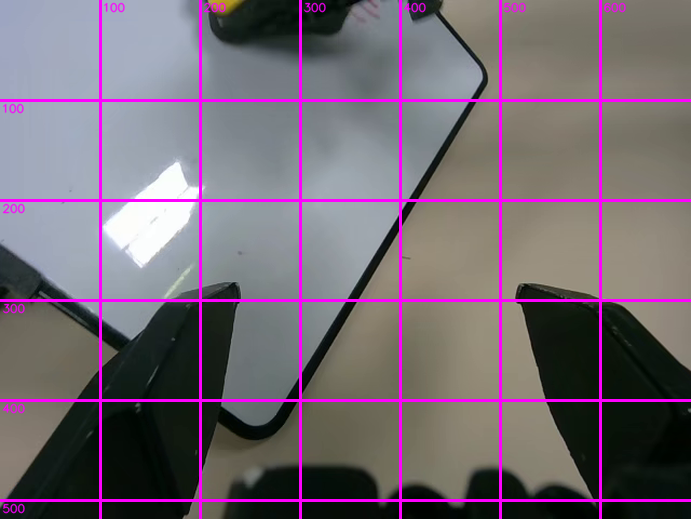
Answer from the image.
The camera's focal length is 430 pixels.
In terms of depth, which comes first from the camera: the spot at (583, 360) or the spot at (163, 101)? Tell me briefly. The spot at (583, 360) is in front.
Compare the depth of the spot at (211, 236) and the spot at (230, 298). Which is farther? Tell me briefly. The spot at (211, 236) is the more distant one.
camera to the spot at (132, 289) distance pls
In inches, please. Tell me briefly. That's 5.6 inches.
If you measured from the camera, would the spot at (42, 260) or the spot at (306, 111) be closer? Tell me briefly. Should be the spot at (42, 260).
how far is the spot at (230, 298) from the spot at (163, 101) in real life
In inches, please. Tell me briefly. 4.1 inches
